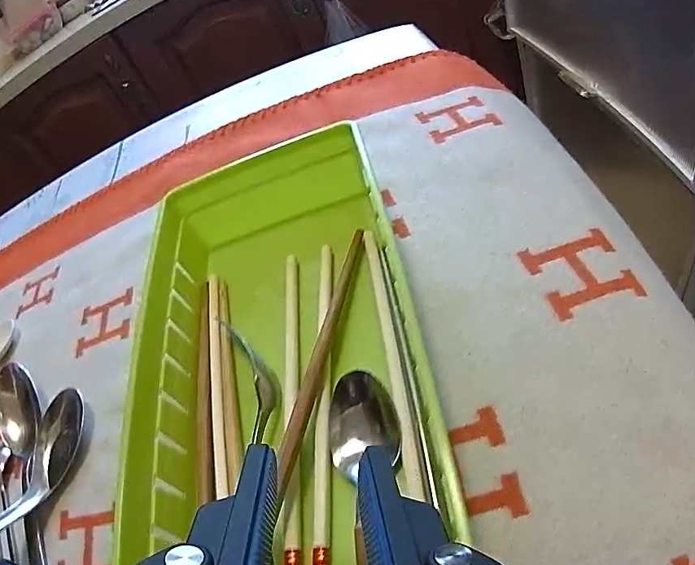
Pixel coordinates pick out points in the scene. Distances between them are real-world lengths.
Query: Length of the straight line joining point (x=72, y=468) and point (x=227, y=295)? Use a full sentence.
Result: The estimated distance from point (x=227, y=295) to point (x=72, y=468) is 131 mm.
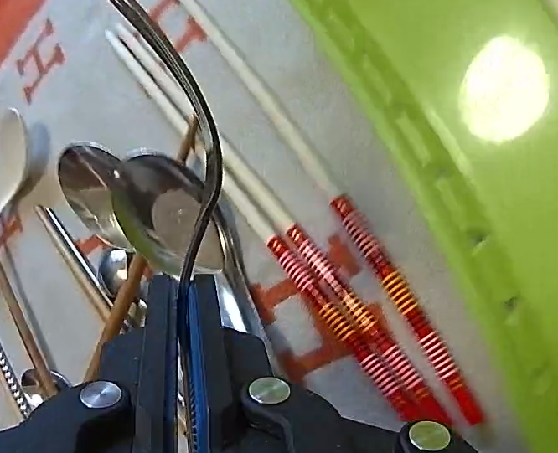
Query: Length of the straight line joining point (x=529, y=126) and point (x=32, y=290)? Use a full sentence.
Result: The estimated distance from point (x=32, y=290) to point (x=529, y=126) is 279 mm.
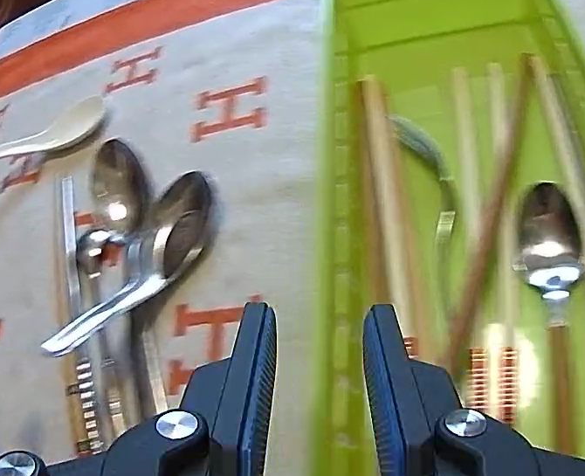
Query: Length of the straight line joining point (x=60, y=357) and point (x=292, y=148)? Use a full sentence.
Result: The estimated distance from point (x=292, y=148) to point (x=60, y=357) is 169 mm.
